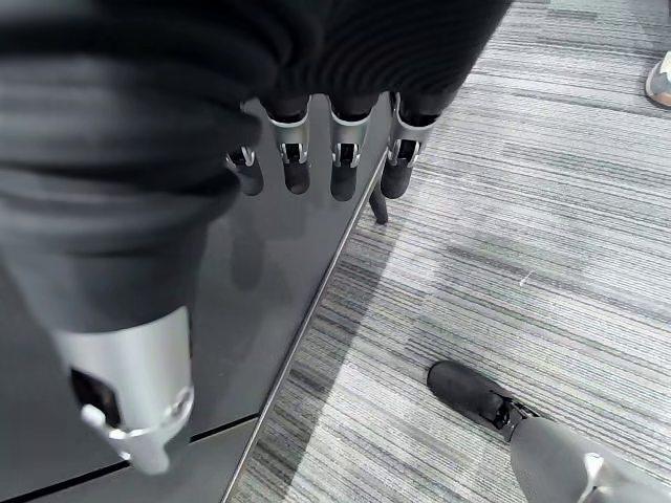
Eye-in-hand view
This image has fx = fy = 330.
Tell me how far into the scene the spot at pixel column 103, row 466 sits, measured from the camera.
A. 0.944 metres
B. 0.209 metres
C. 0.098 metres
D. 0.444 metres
B. 0.209 metres

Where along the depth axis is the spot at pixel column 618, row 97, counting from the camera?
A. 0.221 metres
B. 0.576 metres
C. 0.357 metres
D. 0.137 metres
B. 0.576 metres

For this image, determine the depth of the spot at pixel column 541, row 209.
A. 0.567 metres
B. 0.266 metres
A. 0.567 metres

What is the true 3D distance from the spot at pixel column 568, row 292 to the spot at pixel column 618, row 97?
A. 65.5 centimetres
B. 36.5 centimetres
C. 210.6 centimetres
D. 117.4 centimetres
B. 36.5 centimetres

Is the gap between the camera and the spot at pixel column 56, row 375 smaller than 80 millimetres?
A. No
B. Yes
A. No

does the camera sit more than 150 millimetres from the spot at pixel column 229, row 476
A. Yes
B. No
A. Yes

